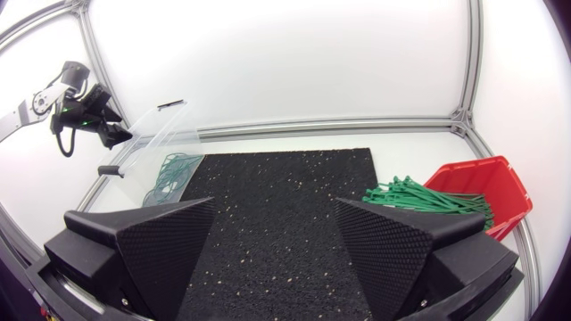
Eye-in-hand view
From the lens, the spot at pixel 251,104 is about 0.61 meters away.
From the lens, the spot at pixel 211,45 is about 0.51 meters away.
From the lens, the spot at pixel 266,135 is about 0.62 meters away.
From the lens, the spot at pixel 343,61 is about 0.48 meters away.
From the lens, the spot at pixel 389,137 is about 0.52 meters away.
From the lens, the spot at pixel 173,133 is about 0.44 meters away.
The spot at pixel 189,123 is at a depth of 0.51 meters.
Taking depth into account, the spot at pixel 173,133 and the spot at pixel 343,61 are 0.47 meters apart.
